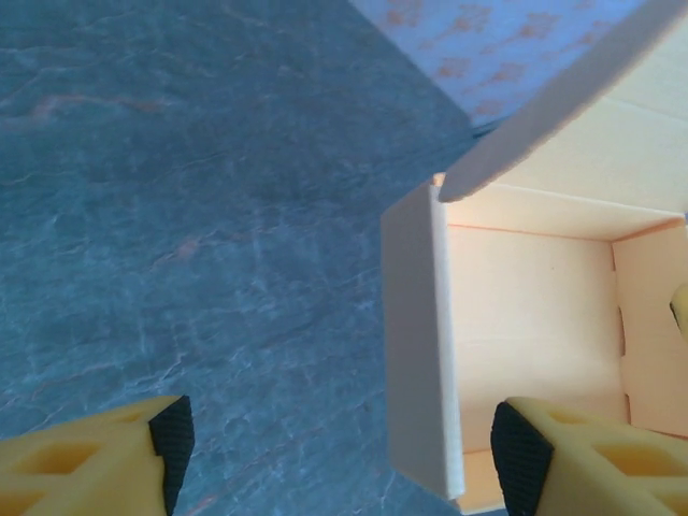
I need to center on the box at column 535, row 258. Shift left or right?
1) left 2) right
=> 2
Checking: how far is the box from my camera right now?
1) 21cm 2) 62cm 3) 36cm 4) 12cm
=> 1
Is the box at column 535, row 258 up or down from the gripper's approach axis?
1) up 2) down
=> 2
